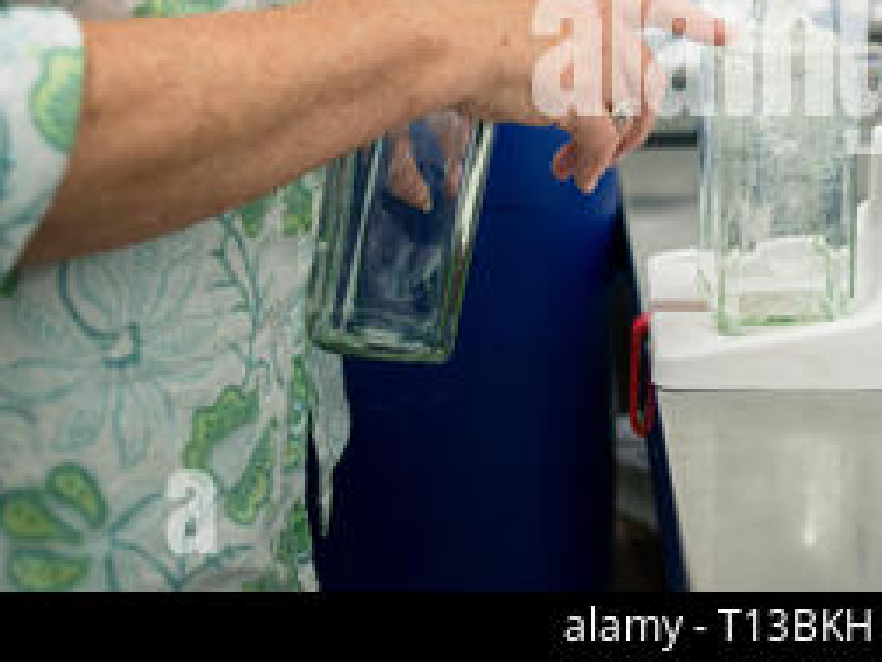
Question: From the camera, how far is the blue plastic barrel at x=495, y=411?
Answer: It's roughly 1593 millimetres from the lens.

